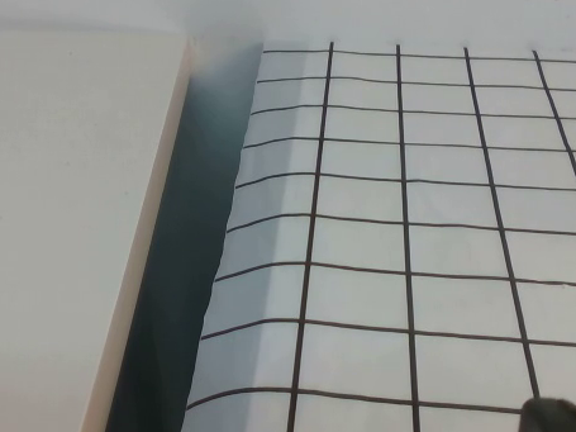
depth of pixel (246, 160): 50.6 centimeters
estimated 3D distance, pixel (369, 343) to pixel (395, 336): 1.5 centimeters
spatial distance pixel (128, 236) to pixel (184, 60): 21.7 centimeters
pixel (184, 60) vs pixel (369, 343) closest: pixel (369, 343)
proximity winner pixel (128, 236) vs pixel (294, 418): pixel (294, 418)
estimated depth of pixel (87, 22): 60.7 centimeters
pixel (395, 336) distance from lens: 37.9 centimeters
